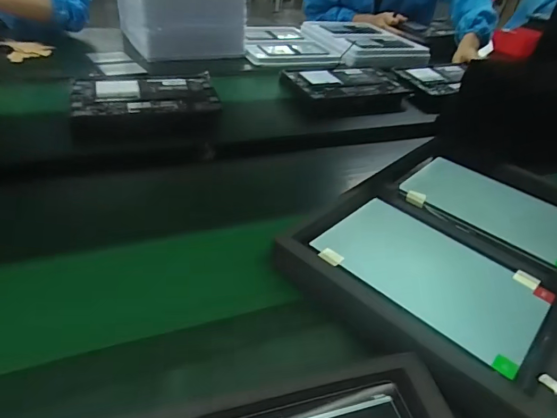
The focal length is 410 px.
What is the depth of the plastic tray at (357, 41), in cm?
113.9
